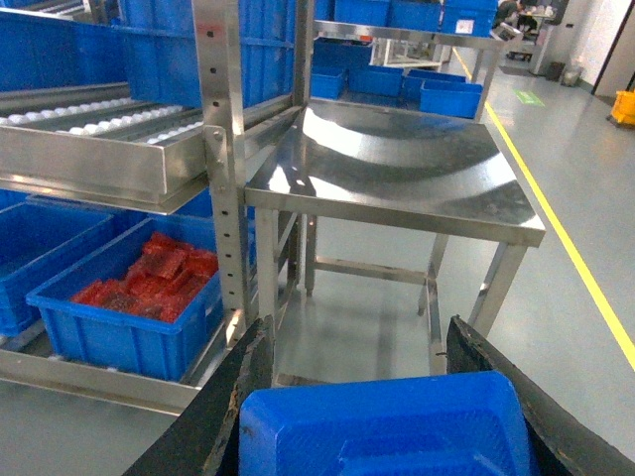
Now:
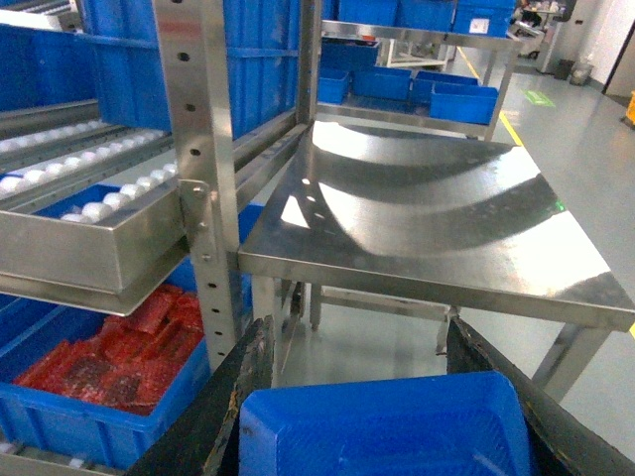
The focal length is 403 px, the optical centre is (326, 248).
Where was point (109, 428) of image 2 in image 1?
[141, 333]
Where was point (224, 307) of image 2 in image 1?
[233, 232]
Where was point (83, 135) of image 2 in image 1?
[117, 108]
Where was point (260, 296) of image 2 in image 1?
[261, 225]
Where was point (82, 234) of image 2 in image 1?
[141, 152]
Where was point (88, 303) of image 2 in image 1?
[141, 206]
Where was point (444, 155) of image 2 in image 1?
[417, 130]
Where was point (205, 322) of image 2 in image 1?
[218, 247]
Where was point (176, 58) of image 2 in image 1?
[204, 34]
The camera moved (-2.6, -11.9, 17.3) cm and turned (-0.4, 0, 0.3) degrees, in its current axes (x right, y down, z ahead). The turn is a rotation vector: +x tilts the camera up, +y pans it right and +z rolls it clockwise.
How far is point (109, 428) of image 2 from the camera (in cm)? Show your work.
In image 1: (141, 333)
Lens distortion: small
Corrected for the turn = (141, 333) rotated by (0.4, 0, -0.3) degrees = (142, 331)
Parallax in y = 331 − 428 = -97 px
Pixels from centre = 331 − 248 = 83 px
Depth = (focal length × move down − pixels from centre × move ahead) ÷ parallax = (403 × (-11.9) − 83 × 17.3) ÷ (-97) = (-4795.7 − 1435.9) ÷ (-97) = -6231.6 ÷ (-97) = 64.2 cm
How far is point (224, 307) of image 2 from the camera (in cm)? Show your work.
In image 1: (233, 232)
Lens distortion: small
Corrected for the turn = (233, 232) rotated by (0.4, 0, -0.3) degrees = (233, 230)
Parallax in y = 230 − 307 = -77 px
Pixels from centre = 230 − 248 = -18 px
Depth = (focal length × move down − pixels from centre × move ahead) ÷ parallax = (403 × (-11.9) − (-18) × 17.3) ÷ (-77) = (-4795.7 − (-311.4)) ÷ (-77) = -4484.3 ÷ (-77) = 58.2 cm
